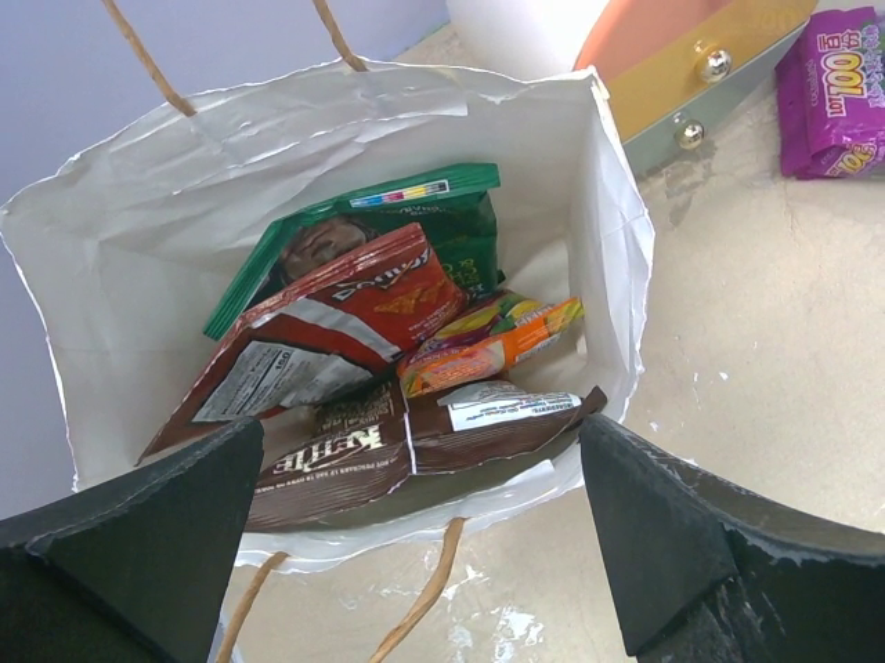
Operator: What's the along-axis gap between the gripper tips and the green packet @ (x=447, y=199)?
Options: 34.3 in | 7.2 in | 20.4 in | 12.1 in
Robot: 7.2 in
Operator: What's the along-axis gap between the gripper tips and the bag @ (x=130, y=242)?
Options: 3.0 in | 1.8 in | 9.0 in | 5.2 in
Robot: 5.2 in
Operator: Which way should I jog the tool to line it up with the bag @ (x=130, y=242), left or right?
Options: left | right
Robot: left
